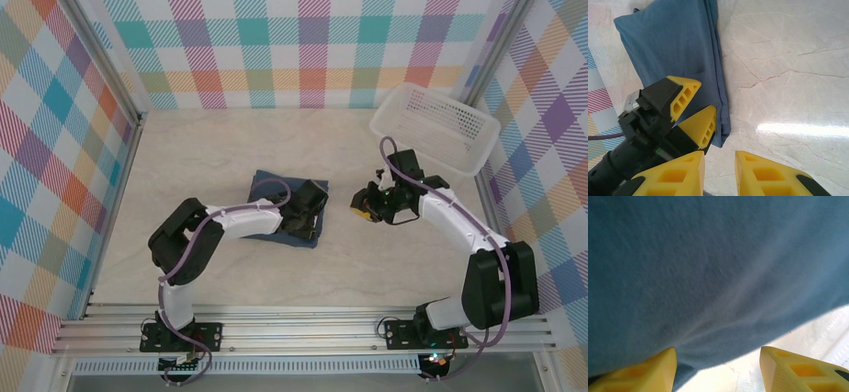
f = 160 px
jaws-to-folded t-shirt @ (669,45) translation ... Left 7.8cm, up 3.6cm and forward 19.7cm.
